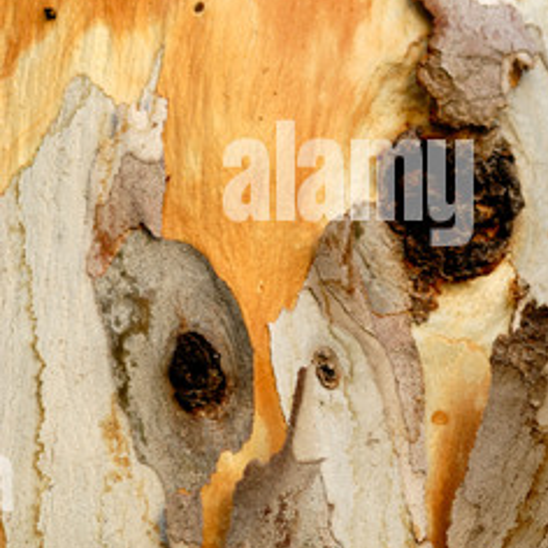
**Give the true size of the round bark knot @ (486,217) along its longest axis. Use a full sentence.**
The span of the round bark knot @ (486,217) along its longest direction is 6.0 centimeters.

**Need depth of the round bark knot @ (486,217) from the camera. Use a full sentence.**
The z-distance from the camera to the round bark knot @ (486,217) is 53.6 centimeters.

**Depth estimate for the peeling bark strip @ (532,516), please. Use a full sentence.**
The image puts the peeling bark strip @ (532,516) at a depth of 54.5 centimeters.

